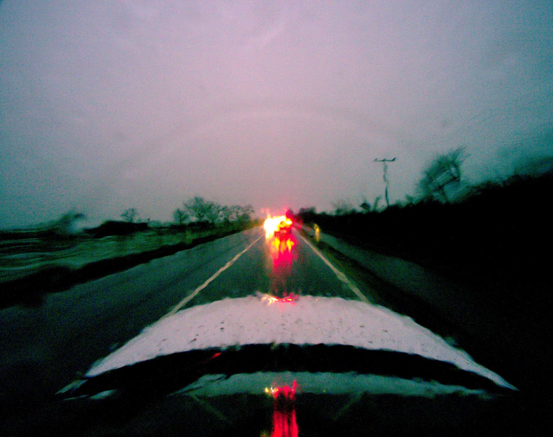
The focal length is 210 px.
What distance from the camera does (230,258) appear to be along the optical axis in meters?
7.60

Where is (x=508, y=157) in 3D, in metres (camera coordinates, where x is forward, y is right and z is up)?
(5.81, 6.41, 1.65)

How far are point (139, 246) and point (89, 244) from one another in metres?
9.57

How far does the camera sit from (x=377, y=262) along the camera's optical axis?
753 cm

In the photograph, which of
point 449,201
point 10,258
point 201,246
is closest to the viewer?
point 449,201

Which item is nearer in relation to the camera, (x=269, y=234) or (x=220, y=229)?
(x=269, y=234)

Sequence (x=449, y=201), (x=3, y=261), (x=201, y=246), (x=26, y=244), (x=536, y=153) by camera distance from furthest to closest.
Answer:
(x=26, y=244) > (x=3, y=261) > (x=201, y=246) > (x=449, y=201) > (x=536, y=153)

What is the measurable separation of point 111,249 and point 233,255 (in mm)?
18722

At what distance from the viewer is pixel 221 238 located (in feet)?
57.8

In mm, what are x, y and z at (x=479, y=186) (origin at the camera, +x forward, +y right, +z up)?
(6975, 6718, 1023)

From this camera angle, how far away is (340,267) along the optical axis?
659 cm

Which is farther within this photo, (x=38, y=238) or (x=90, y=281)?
(x=38, y=238)

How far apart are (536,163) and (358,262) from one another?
527 cm

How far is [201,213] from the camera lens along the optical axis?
62.3 metres

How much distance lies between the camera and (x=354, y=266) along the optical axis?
677 centimetres

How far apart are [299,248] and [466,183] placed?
722 centimetres

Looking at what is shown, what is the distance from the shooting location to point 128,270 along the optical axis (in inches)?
278

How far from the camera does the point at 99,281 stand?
585cm

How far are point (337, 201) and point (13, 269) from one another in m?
24.9

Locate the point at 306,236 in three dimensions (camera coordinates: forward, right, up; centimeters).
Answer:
(1693, 213, -156)

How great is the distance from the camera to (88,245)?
80.3 feet

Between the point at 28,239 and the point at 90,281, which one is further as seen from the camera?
the point at 28,239

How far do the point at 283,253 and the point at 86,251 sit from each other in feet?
59.0
